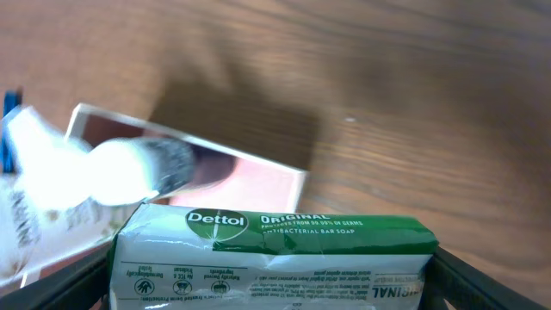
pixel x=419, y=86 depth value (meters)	0.26
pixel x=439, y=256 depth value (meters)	0.07
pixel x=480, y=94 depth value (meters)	0.26
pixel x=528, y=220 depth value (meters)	0.24
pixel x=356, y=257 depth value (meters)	0.07
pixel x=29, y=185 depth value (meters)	0.17
